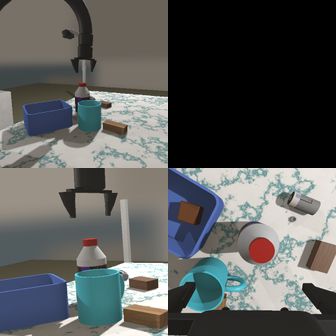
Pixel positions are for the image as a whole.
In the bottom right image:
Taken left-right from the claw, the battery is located 10 centimetres to the right.
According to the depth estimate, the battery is 26 centimetres from the camera.
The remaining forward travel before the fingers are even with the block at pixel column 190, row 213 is 14 centimetres.
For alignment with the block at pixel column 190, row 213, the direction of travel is left.
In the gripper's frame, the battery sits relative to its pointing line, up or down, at 8 centimetres up.
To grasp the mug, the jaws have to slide left.
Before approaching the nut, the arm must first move 10 centimetres to the right and 5 centimetres up.
